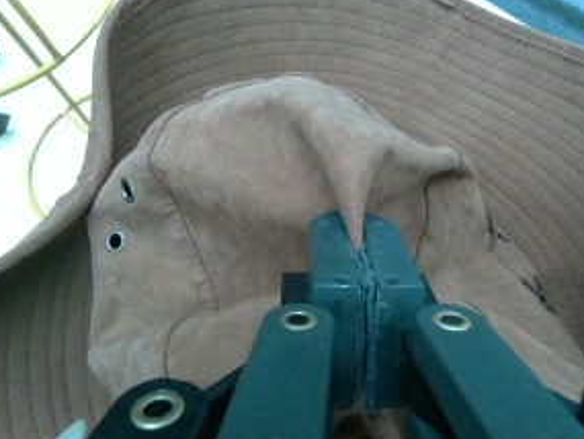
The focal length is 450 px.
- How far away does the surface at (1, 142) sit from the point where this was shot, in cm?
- That's 41.0 centimetres.
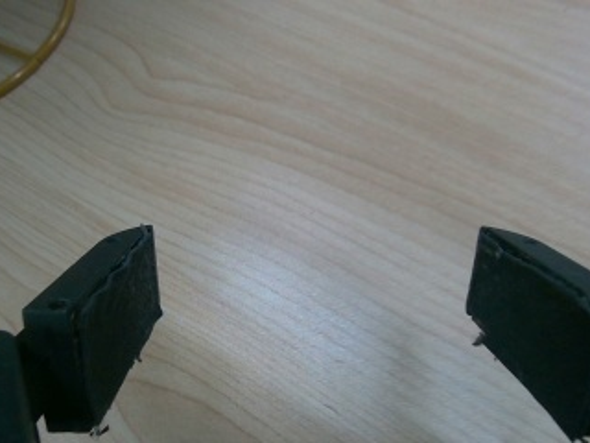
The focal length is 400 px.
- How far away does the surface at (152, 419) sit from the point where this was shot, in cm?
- That's 12.6 centimetres.
